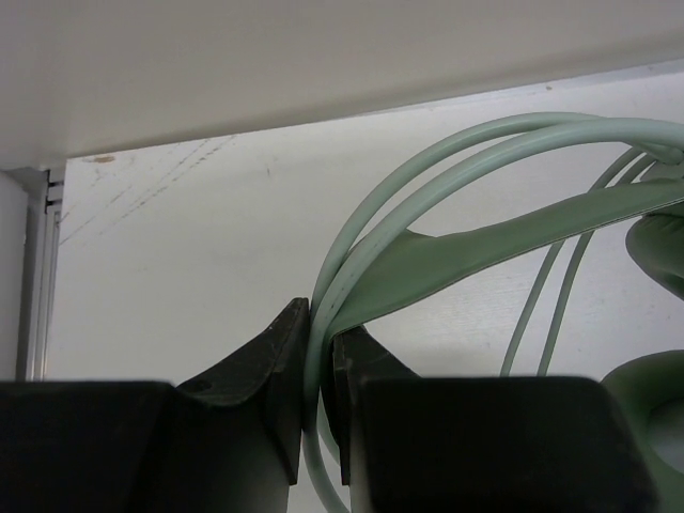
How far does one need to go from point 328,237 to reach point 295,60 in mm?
204

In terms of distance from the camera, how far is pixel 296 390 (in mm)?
108

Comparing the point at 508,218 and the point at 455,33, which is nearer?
the point at 455,33

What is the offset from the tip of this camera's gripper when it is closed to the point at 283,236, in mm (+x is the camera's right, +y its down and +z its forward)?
(-70, -48, 370)

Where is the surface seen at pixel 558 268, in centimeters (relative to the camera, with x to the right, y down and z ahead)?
(24.5, 0.7, 47.6)

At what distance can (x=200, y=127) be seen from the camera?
55.6cm

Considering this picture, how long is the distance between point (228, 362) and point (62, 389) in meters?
0.057

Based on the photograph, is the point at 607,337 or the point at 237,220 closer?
the point at 607,337

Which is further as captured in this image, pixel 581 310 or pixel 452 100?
pixel 452 100

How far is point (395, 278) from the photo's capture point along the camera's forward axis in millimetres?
122

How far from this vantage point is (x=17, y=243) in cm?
60.1

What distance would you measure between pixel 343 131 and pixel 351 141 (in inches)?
0.70

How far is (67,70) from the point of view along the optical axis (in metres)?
0.436

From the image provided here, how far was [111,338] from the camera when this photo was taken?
509 millimetres

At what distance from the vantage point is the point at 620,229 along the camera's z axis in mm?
481

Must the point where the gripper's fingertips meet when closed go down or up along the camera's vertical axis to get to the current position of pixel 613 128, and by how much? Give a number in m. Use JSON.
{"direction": "up", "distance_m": 0.054}

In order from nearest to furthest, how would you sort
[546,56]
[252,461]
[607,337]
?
[252,461], [607,337], [546,56]

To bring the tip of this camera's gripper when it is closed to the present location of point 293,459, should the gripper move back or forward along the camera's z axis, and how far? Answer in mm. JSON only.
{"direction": "back", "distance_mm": 47}

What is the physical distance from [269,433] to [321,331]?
0.051m

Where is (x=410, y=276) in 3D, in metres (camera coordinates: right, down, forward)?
(0.019, 0.004, 0.121)

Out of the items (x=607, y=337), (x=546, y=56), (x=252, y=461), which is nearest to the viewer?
(x=252, y=461)

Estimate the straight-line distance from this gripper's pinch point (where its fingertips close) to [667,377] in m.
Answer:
0.167

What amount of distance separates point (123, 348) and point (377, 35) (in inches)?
18.37

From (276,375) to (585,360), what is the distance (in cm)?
46.5

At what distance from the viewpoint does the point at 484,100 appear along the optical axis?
1.772 feet

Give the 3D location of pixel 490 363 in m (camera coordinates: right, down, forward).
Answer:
(0.160, 0.111, 0.457)

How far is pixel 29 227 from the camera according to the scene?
61.2 cm
